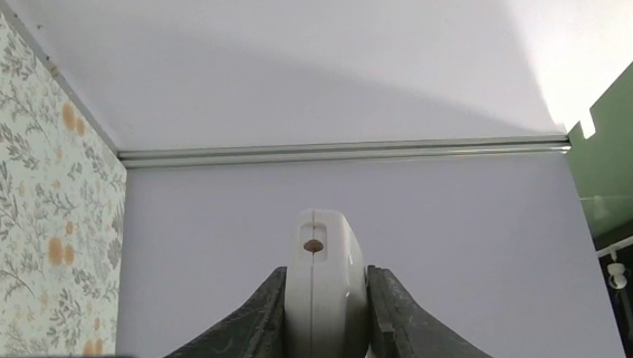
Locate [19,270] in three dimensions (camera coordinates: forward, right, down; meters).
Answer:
(0.563, -0.342, 0.106)

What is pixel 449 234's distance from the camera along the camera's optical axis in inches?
37.80

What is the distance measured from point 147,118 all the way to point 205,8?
1.006 ft

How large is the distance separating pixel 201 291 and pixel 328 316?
84.8cm

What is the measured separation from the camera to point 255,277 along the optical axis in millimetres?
921

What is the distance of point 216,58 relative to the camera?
2.437ft

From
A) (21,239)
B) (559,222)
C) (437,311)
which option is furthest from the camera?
(559,222)

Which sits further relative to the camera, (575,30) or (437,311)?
(437,311)

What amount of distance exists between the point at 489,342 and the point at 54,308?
72.7 cm

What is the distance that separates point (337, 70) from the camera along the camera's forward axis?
79.2cm

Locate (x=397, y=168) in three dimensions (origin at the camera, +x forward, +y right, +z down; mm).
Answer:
(1020, 175, -20)

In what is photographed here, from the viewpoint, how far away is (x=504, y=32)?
734mm

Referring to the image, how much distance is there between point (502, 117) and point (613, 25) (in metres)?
0.263

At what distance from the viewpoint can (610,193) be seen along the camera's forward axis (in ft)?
6.422

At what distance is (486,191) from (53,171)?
0.790 m

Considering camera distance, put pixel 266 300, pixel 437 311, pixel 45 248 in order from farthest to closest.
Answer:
pixel 437 311, pixel 45 248, pixel 266 300

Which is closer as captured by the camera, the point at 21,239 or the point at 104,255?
the point at 21,239

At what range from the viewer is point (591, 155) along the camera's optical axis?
168.2 cm

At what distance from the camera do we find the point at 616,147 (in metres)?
1.632

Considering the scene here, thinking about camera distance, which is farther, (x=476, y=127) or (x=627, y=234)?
(x=627, y=234)

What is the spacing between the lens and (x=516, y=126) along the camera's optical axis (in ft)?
3.227

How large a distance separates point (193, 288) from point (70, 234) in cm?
27.0

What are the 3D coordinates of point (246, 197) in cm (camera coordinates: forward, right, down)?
(98.7, -14.1, 4.0)
